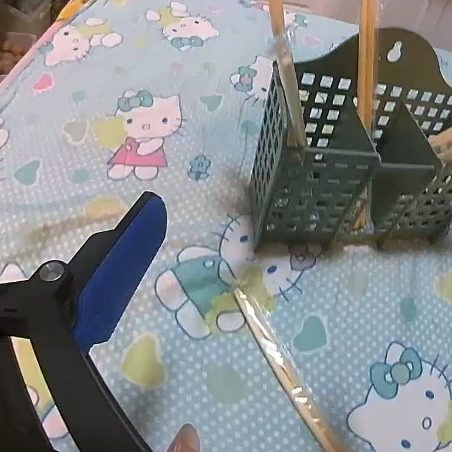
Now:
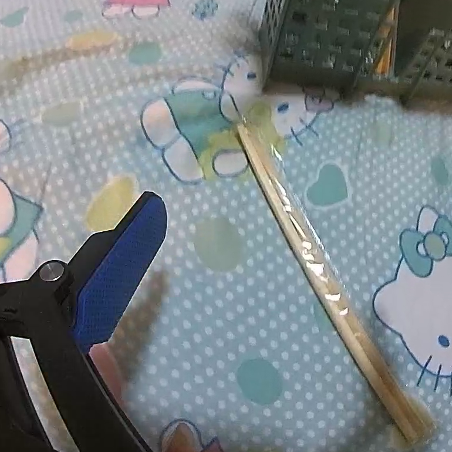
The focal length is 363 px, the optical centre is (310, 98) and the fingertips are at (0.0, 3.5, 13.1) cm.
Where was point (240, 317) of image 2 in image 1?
[245, 436]
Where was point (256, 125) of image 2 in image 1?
[250, 287]
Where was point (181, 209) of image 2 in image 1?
[195, 360]
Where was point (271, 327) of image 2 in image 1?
[268, 441]
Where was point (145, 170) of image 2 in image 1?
[163, 330]
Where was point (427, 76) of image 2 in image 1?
[400, 225]
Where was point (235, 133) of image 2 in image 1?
[232, 295]
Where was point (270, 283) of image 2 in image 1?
[266, 411]
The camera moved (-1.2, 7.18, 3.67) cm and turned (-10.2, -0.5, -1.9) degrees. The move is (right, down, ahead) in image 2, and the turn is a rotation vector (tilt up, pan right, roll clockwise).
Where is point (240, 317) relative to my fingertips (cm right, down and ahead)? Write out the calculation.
Same point in image 1: (245, 436)
Lens distortion: too large to triangulate
Estimated depth ≈ 13.2 cm
Right of the camera ≈ -3.0 cm
Down from the camera ≈ 9.3 cm
From the fingertips = (right, down, depth) - fingertips = (-3.0, 9.3, 13.2) - (0.0, 3.5, 13.1) = (-3.0, 5.8, 0.1) cm
Between the fingers? no
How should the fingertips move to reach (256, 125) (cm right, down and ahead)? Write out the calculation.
Same point in image 1: (250, 287)
Lens distortion: too large to triangulate
Estimated depth ≈ 20.6 cm
Right of the camera = (x - centre x) · depth / focal length = (256 - 310) · 20.6 / 363 = -3.1 cm
Down from the camera = (y - centre y) · depth / focal length = (125 - 98) · 20.6 / 363 = 1.5 cm
From the fingertips = (right, down, depth) - fingertips = (-3.1, 1.5, 20.6) - (0.0, 3.5, 13.1) = (-3.1, -2.0, 7.5) cm
Between the fingers? no
